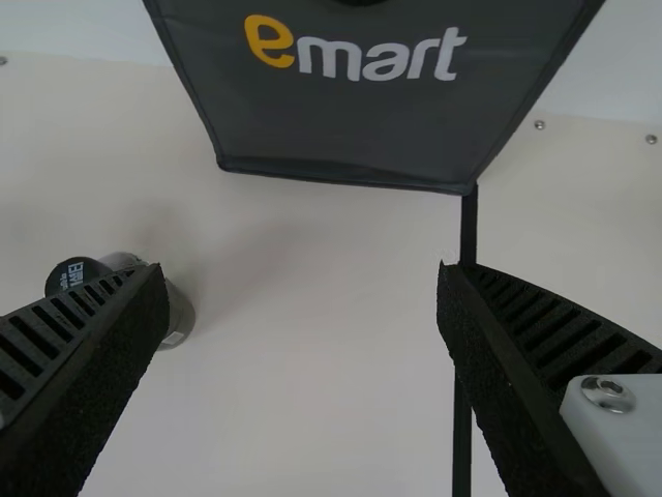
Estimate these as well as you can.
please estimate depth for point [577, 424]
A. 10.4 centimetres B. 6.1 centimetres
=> B
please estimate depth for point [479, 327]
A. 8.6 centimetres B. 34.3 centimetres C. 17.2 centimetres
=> A
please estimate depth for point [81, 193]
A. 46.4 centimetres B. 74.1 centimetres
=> A
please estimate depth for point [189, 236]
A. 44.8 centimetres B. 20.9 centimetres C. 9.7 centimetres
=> A
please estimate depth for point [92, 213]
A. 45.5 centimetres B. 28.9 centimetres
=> A
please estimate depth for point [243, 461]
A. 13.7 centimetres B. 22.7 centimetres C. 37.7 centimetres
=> C
